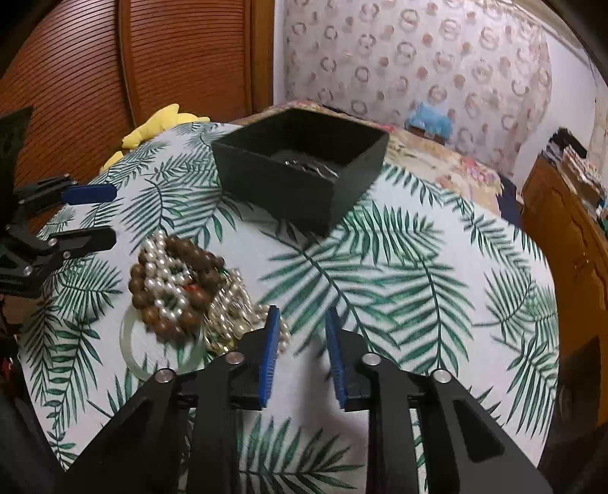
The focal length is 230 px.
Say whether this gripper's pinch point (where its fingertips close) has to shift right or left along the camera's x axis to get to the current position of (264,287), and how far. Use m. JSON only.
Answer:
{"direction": "left", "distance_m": 0.027}

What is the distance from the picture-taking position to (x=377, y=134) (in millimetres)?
213

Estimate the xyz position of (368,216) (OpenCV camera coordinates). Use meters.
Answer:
(0.060, -0.037, 0.207)

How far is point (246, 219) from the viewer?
20.2 centimetres

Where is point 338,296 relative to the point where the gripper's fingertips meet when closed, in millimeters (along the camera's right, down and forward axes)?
(23, -9, 27)

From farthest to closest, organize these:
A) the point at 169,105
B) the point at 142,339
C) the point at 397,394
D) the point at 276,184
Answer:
the point at 169,105, the point at 276,184, the point at 142,339, the point at 397,394

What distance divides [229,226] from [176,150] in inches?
8.73

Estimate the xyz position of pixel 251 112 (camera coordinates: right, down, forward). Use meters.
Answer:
(-0.309, -0.874, 1.205)

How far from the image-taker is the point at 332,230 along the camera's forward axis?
0.192 meters

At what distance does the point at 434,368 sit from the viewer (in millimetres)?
121

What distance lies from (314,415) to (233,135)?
0.782 ft

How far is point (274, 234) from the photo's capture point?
0.190 meters

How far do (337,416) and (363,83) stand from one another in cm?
213.1

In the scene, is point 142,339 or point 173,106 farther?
point 173,106

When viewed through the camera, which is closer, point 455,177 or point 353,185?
point 353,185

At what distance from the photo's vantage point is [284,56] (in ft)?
5.259

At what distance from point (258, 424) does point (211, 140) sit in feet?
1.215

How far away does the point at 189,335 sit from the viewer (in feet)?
0.441

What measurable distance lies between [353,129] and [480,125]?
1.875 metres

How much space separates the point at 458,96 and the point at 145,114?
2019mm

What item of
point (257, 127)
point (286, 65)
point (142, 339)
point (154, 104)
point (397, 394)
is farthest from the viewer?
point (286, 65)

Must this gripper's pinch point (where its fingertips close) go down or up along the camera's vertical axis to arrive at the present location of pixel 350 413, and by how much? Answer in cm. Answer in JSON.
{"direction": "down", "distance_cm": 5.1}

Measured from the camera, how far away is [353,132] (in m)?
0.227

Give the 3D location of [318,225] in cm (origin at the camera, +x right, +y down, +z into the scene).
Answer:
(1.2, -2.4, 18.0)

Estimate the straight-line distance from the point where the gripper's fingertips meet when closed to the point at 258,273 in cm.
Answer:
5.6

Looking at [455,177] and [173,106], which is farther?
[455,177]

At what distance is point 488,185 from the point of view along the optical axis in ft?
2.789
